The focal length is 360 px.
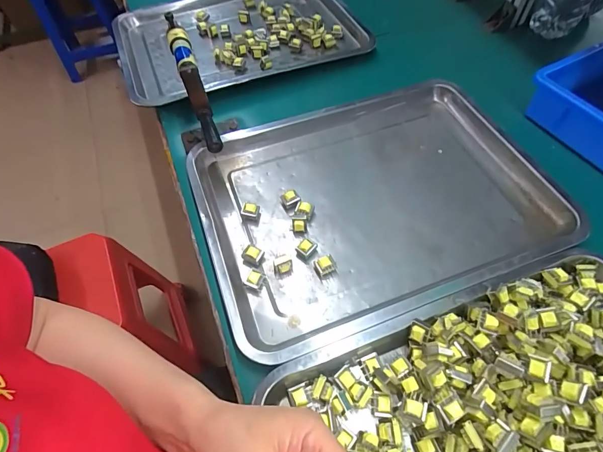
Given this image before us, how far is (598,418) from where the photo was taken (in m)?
0.259

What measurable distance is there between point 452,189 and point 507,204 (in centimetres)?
6.3

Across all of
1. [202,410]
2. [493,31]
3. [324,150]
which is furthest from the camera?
[493,31]

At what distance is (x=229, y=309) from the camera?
0.345 meters

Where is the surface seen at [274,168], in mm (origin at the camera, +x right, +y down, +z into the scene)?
(-35, -75, 465)

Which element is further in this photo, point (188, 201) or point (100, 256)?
point (100, 256)

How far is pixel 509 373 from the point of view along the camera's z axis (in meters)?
0.284

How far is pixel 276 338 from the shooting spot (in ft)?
1.141

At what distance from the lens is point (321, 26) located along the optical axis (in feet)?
1.971

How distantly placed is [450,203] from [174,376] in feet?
1.142

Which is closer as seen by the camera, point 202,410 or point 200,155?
point 202,410

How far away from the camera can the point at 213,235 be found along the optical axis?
1.261 feet

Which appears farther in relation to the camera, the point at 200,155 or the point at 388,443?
the point at 200,155

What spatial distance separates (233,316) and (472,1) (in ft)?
2.378

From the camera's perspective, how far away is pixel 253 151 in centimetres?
47.0

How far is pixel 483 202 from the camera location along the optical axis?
42.6 cm

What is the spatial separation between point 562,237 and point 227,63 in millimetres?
515

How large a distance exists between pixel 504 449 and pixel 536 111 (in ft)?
1.373

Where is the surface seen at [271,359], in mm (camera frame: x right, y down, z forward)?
(-27, 120, 318)

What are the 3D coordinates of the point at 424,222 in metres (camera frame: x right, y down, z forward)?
(0.144, -0.004, 0.417)

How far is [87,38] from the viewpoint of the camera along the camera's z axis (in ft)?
5.842

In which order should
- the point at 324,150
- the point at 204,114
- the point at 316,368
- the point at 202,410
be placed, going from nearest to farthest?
the point at 202,410, the point at 316,368, the point at 204,114, the point at 324,150

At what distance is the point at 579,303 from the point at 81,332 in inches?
17.65
